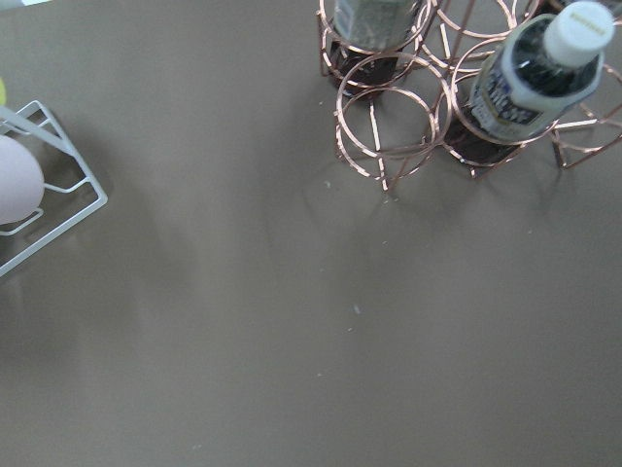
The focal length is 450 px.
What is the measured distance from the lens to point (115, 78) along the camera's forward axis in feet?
1.576

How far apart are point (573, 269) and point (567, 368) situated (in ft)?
0.306

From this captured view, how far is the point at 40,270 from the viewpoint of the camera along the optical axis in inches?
17.99

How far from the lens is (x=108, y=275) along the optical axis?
1.486ft

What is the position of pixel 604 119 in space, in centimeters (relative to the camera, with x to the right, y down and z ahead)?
(29.2, -11.7, 44.9)

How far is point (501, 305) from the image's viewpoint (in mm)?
431

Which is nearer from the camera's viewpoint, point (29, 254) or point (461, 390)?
point (461, 390)

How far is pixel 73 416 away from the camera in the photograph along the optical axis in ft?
1.431

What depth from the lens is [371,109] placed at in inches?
18.12

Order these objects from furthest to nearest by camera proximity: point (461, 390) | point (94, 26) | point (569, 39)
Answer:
point (94, 26)
point (461, 390)
point (569, 39)

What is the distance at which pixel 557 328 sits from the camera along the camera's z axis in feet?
1.395

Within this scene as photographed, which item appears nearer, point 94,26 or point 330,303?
point 330,303

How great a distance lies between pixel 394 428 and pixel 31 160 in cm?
39.4

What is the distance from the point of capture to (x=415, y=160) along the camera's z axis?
45.5 centimetres

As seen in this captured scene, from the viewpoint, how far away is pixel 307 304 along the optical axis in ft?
1.442

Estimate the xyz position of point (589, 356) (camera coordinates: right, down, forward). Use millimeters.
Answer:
(259, 112, 420)

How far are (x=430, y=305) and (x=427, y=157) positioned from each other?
0.142 metres

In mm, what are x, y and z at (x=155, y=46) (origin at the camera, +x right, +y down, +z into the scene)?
(-166, -203, 483)

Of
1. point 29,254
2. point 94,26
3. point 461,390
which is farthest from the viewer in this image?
point 94,26

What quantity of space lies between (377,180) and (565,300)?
21.1 cm

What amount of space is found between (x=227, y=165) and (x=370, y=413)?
278 mm

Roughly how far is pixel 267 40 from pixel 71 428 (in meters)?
0.436

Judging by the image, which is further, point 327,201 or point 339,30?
point 327,201
